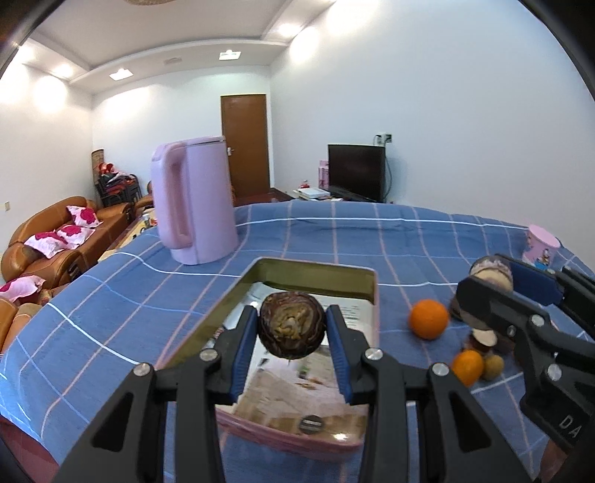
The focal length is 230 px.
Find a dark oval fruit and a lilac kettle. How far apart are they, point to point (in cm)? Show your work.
Dark oval fruit: pixel (292, 321), depth: about 10.6 cm
Lilac kettle: pixel (193, 203), depth: about 33.2 cm
Gap in the image plane: about 19.2 cm
Depth gap = 33.2 - 10.6 = 22.6 cm
Distance = sqrt(gap in the image plane^2 + depth gap^2) = sqrt(19.2^2 + 22.6^2) = 29.7 cm
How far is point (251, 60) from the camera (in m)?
3.002
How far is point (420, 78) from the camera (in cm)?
100.1
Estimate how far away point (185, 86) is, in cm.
295.8
